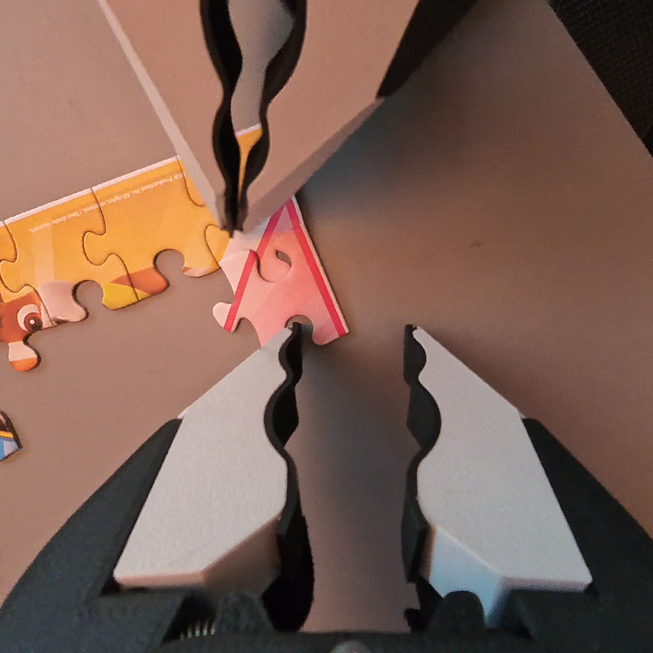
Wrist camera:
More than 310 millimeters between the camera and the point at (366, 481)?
No.
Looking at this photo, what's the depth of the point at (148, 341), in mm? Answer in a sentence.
The estimated depth of the point at (148, 341) from the camera is 161 millimeters.
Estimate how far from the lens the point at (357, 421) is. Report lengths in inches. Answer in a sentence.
From the lens, the point at (357, 421) is about 6.1 inches away.
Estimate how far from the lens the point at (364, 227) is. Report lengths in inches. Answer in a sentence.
Measured from the camera, the point at (364, 227) is 6.0 inches away.
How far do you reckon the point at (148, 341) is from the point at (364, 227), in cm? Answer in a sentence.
A string stretched from the point at (148, 341) to the point at (364, 227) would measure 8.9 centimeters.
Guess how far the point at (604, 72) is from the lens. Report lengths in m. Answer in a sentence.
The z-distance from the camera to the point at (604, 72) is 0.224 meters.
